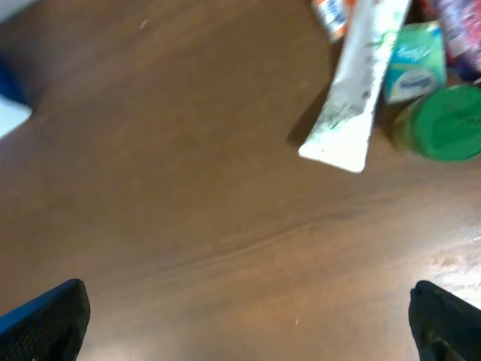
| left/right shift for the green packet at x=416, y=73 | Right 175 mm. |
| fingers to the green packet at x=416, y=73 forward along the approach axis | 280 mm. |
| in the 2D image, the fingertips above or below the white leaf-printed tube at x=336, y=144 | Below. |
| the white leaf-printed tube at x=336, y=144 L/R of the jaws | Right. |
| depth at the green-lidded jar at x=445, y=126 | 284 mm. |
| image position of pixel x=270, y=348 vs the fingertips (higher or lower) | Lower. |
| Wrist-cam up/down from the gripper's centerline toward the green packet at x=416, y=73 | Up. |
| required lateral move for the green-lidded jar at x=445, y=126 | Right. |
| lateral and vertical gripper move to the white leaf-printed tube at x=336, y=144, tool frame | Right 98 mm, then down 43 mm. |
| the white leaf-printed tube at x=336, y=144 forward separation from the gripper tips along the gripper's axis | 271 mm. |
